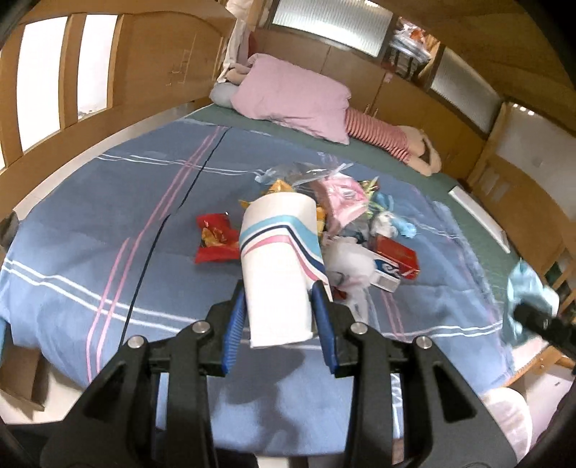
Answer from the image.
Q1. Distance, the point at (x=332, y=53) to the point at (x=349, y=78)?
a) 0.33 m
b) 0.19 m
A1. b

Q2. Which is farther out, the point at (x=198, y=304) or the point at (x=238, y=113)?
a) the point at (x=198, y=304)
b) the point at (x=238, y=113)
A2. b

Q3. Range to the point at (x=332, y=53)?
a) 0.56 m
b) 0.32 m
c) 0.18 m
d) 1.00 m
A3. d

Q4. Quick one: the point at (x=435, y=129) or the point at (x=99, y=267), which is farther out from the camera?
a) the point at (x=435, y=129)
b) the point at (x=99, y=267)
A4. a

